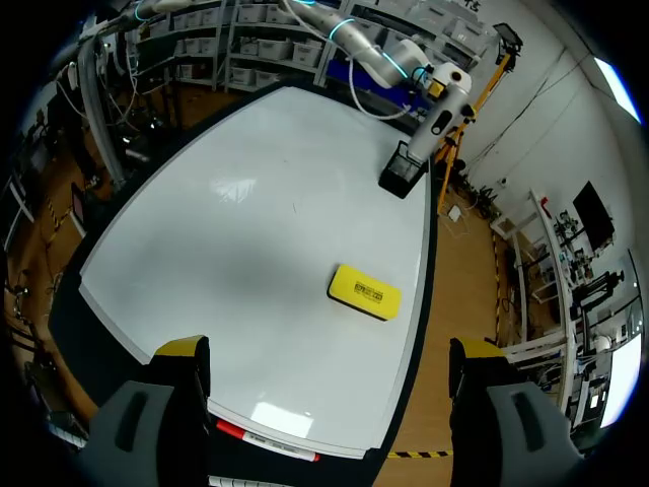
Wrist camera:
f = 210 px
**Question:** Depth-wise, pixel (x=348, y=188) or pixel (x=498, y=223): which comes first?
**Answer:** Pixel (x=348, y=188)

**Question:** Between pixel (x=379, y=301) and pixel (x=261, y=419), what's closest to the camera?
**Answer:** Pixel (x=261, y=419)

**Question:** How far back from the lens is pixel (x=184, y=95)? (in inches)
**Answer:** ~68.3 in

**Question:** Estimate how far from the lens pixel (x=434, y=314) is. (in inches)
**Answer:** ~50.4 in

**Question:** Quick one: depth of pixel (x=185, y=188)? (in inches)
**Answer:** ~12.7 in

